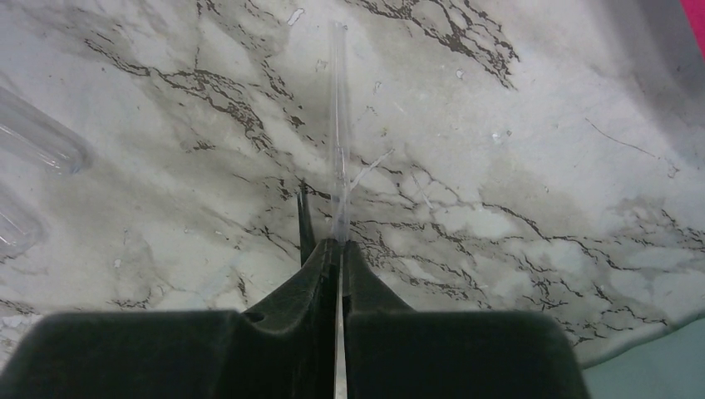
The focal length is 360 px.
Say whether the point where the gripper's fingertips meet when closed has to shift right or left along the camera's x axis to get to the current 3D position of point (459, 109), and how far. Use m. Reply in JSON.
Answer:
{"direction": "right", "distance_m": 0.043}

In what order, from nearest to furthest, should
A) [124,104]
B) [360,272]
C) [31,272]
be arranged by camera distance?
[360,272] → [124,104] → [31,272]

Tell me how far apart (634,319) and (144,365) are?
218 mm

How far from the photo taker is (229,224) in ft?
0.480

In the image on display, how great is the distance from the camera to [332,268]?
114 millimetres

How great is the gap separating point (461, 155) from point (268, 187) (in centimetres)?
7.6

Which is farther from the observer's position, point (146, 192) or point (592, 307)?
point (592, 307)

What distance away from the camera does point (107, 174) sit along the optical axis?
0.446 ft

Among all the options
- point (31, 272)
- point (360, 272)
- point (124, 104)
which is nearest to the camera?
point (360, 272)

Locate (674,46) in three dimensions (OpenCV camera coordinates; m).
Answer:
(0.112, -0.054, 0.125)

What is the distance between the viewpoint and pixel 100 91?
0.124 m

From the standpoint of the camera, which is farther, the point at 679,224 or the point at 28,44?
the point at 679,224

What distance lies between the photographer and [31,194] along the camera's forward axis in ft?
0.453

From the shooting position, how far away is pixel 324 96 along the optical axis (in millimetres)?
128

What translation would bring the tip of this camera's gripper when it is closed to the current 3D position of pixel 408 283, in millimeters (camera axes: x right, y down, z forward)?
(29, 18, 13)

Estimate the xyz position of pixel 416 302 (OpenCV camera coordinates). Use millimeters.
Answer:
(28, 47, 166)

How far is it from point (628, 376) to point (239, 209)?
7.62 inches

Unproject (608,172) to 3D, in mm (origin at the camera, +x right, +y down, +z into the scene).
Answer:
(102, -12, 144)

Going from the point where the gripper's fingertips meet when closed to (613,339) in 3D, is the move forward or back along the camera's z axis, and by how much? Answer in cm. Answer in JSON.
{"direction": "forward", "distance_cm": 3.2}

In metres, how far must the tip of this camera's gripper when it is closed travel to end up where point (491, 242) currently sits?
0.064

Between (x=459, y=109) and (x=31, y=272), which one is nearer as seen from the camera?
(x=459, y=109)

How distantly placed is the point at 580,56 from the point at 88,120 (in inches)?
6.93

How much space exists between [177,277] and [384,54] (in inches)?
4.92

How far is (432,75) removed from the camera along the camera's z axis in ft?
0.414

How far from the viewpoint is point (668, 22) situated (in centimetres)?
12.1

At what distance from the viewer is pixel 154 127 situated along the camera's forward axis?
13.0 centimetres

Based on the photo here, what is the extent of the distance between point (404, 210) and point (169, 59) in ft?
0.332
